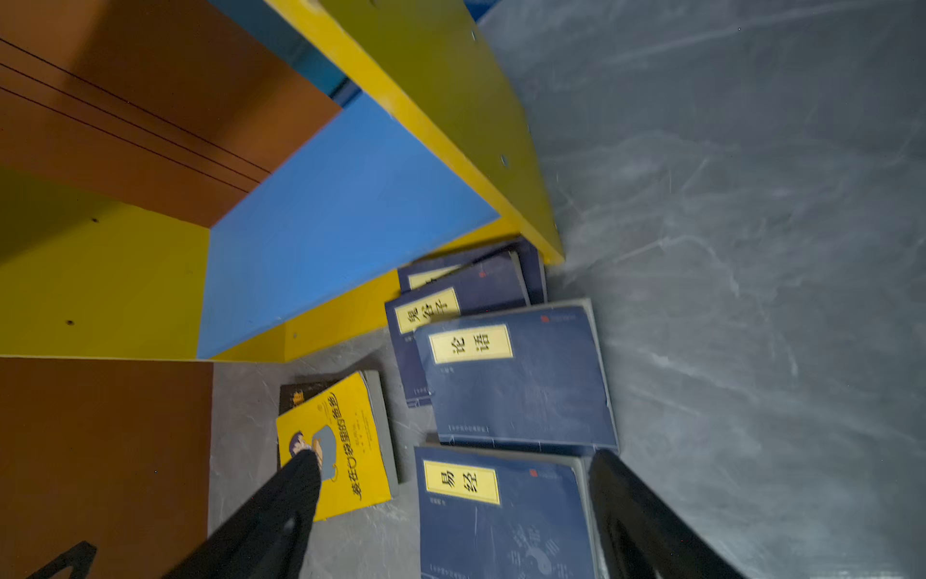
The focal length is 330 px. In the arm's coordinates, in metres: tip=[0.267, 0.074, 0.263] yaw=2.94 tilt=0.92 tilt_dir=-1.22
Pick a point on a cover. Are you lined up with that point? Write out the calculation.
Cover: pixel (512, 366)
Going straight down, the gripper lands at: (602, 407)
Error right in the image ~ -0.076 m
Error up in the image ~ 0.033 m
Image right, in the arm's axes = (cos(yaw), sin(yaw)) = (cos(2.94), sin(2.94)) = (-0.980, 0.200)
Image up, in the arm's axes = (-sin(yaw), cos(yaw)) = (-0.200, -0.980)
Move = error right * image right + error up * image up = -0.076 * (-0.980, 0.200) + 0.033 * (-0.200, -0.980) = (0.068, -0.048) m
New position = tip + move = (0.267, 0.074) + (0.068, -0.048) = (0.335, 0.026) m
Length of the move = sqrt(0.068**2 + (-0.048)**2) = 0.083 m
Lined up (within 0.02 m)? 0.083 >= 0.02, so no
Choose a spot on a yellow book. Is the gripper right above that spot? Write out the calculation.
Yellow book: pixel (339, 425)
Going straight down, the gripper lands at: (602, 407)
Error right in the image ~ -0.328 m
Error up in the image ~ -0.031 m
Image right, in the arm's axes = (cos(yaw), sin(yaw)) = (cos(2.94), sin(2.94)) = (-0.980, 0.200)
Image up, in the arm's axes = (-sin(yaw), cos(yaw)) = (-0.200, -0.980)
Move = error right * image right + error up * image up = -0.328 * (-0.980, 0.200) + (-0.031) * (-0.200, -0.980) = (0.328, -0.035) m
New position = tip + move = (0.267, 0.074) + (0.328, -0.035) = (0.595, 0.039) m
Length of the move = sqrt(0.328**2 + (-0.035)**2) = 0.330 m
Lined up (within 0.02 m)? 0.330 >= 0.02, so no
